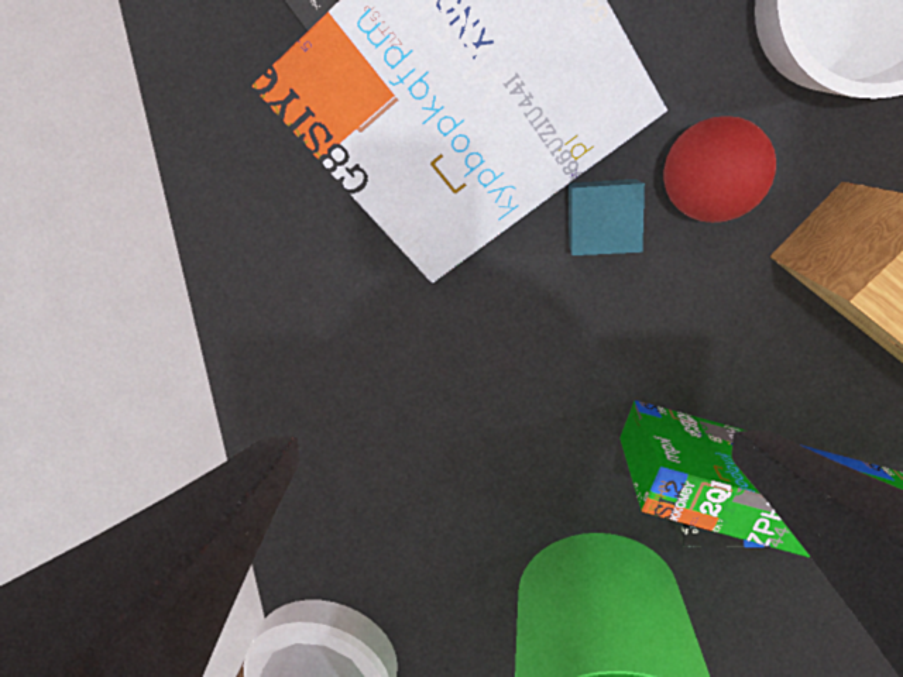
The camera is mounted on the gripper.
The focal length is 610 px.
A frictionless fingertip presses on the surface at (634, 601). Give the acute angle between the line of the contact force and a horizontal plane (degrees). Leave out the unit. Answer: 1
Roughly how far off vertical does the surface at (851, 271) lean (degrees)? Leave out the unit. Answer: 0
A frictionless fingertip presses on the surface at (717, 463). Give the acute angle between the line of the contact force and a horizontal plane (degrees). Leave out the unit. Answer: 0
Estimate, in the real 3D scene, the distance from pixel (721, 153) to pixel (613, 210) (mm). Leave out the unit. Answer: 44
